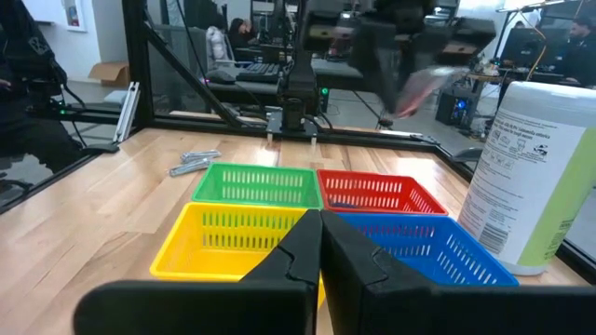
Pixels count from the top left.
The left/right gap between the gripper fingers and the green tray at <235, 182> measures 100 mm left.
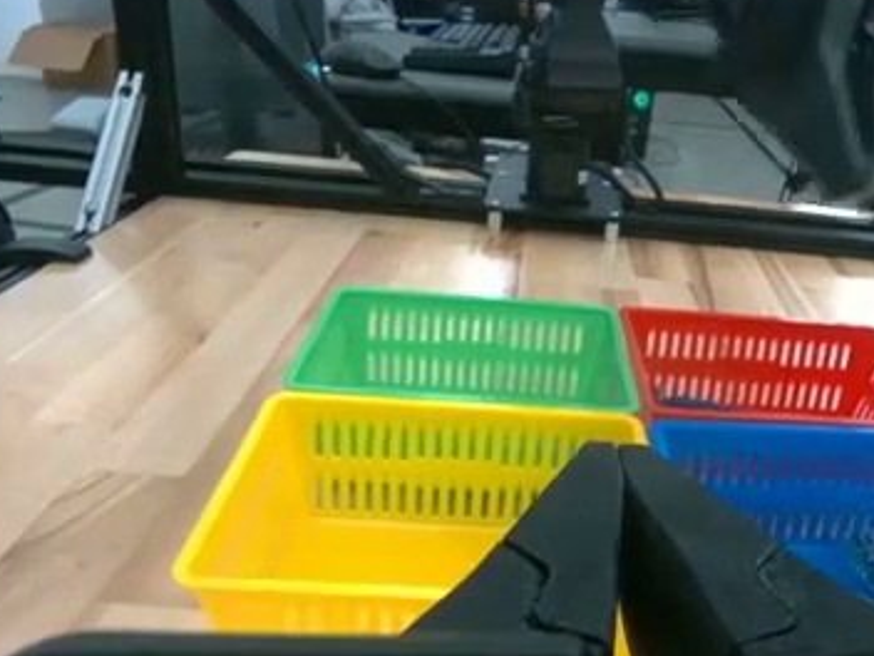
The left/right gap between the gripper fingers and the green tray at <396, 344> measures 97 mm left.
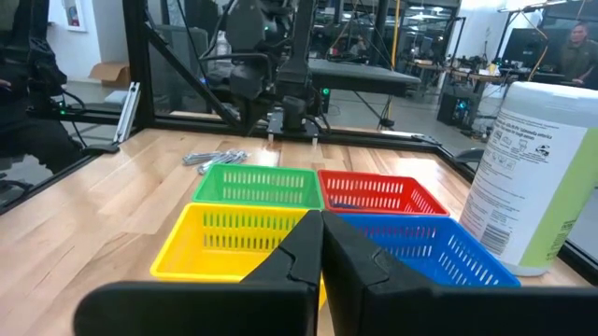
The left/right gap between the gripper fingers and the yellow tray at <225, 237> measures 91 mm left.
